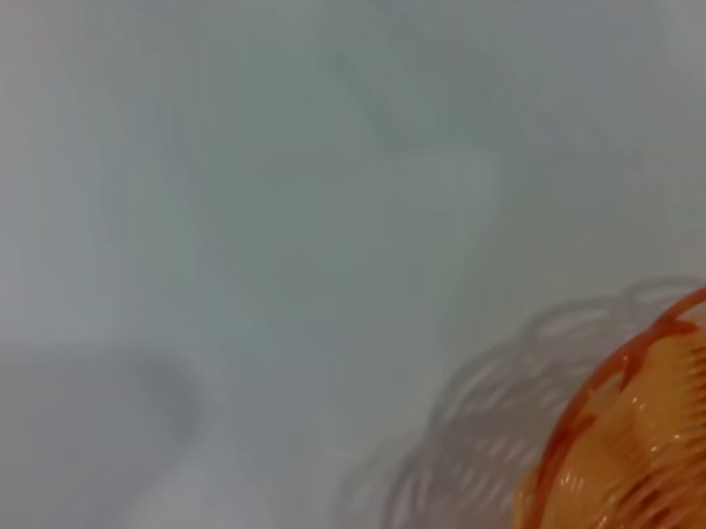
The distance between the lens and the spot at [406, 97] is 26.8cm.
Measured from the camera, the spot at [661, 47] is 29.8cm away.
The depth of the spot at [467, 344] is 24.5cm.
